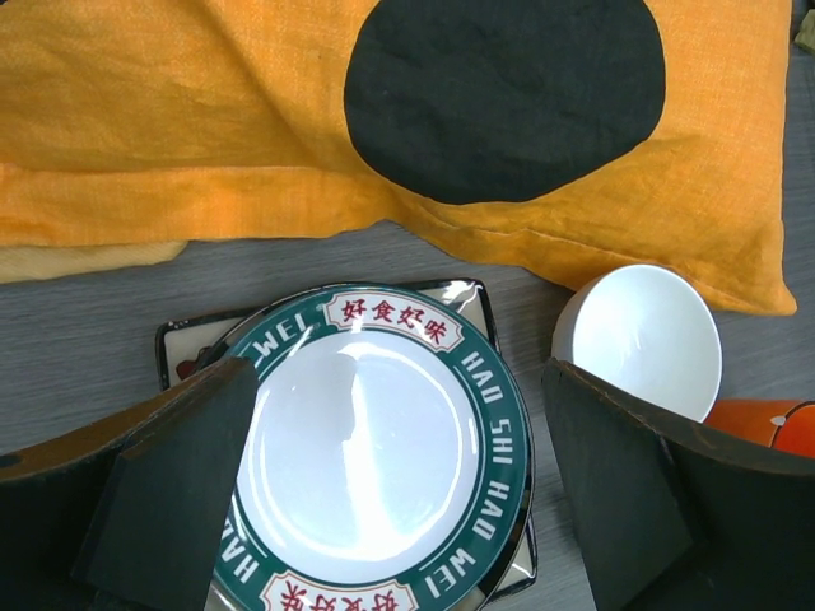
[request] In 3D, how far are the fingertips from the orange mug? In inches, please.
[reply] 12.0 in
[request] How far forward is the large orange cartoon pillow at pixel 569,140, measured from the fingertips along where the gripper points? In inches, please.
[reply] 5.9 in
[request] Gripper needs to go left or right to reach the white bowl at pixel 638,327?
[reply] right
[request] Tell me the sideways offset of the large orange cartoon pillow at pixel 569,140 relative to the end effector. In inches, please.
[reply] 3.5 in right
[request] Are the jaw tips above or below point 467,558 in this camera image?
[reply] above
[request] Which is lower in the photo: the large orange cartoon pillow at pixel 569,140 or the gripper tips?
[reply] the gripper tips
